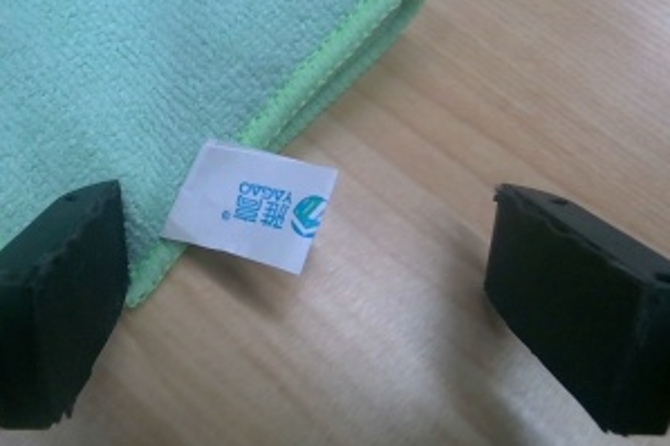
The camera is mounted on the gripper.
Is the white tag at column 247, row 209 small enough across to fit a 5 centimetres opening? (Y/N)
=> Y
I'd like the distance from the camera to the white tag at column 247, row 209. In cm, please.
=> 8.9 centimetres
Now find how far the towel at column 77, row 43 is from the white tag at column 247, row 209. In cm, please.
=> 5.5 centimetres
